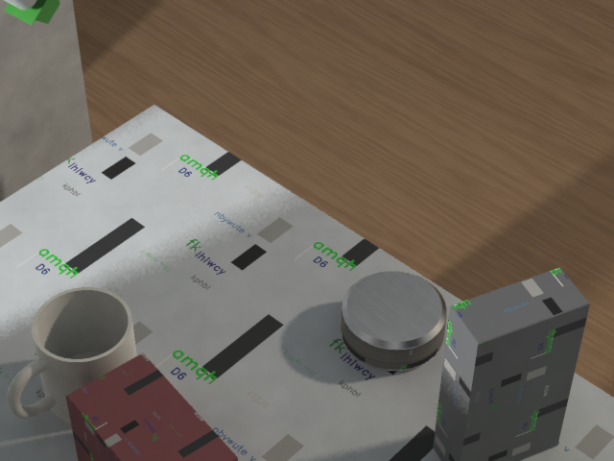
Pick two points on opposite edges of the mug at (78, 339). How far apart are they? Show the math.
Actual span ≈ 11.9 cm
Opposite edges: (9, 411), (121, 297)
Apparent span = √((121 - 9)² + (411 - 297)²) = 160 px
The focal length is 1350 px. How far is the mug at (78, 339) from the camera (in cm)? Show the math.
Depth = focal length · actual span / apparent span = 1350 · 11.9 / 160 = 100.4 cm
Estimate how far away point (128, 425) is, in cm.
94.9
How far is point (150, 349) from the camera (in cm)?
110.2
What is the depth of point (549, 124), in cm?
258.7
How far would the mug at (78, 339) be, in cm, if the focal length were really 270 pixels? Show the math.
Depth = focal length · actual span / apparent span = 270 · 11.9 / 160 = 20.1 cm
